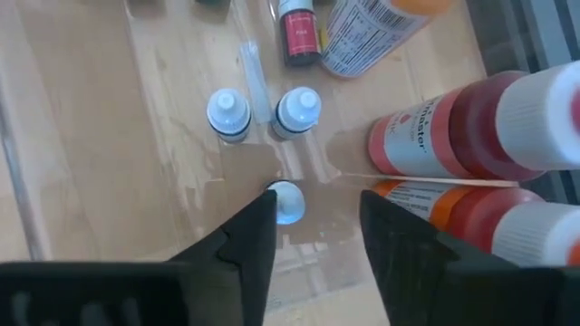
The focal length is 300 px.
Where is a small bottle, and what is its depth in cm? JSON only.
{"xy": [228, 107], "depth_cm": 11.4}
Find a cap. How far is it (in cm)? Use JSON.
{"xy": [538, 107], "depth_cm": 7.4}
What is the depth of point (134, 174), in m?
0.146
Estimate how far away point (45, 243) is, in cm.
13.8
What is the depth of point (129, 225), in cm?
14.4
